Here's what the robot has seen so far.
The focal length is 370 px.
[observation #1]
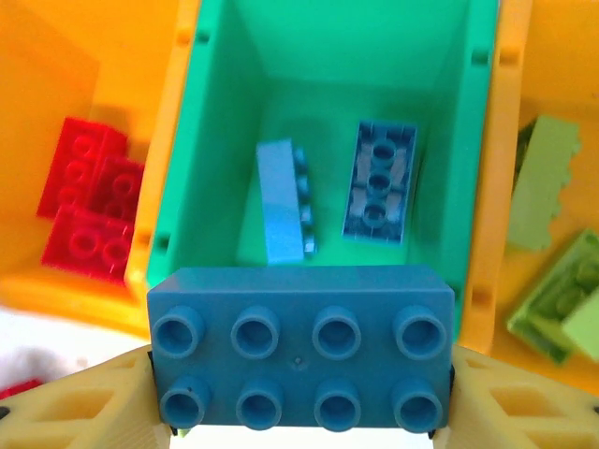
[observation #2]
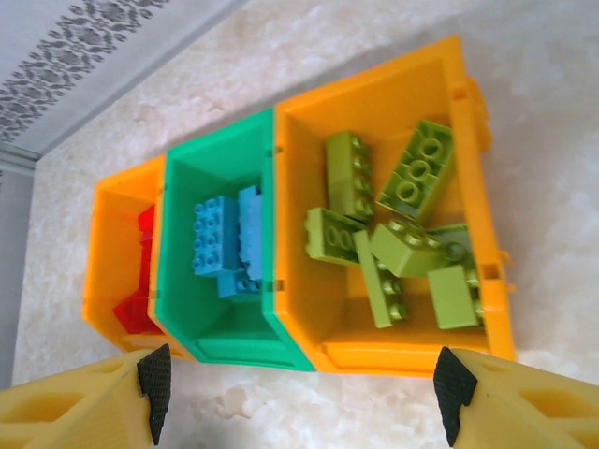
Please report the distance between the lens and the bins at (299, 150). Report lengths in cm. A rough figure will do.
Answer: 25
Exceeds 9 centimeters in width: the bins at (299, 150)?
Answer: yes
